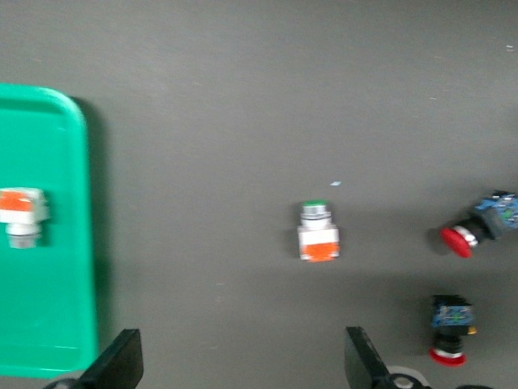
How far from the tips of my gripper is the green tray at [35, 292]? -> The gap from the gripper tips to the green tray at [35, 292] is around 0.366 m.
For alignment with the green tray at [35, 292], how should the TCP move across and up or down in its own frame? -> The alignment correction needed for the green tray at [35, 292] in the gripper frame is 0.268 m left and 0.047 m down.
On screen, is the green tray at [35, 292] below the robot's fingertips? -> No.
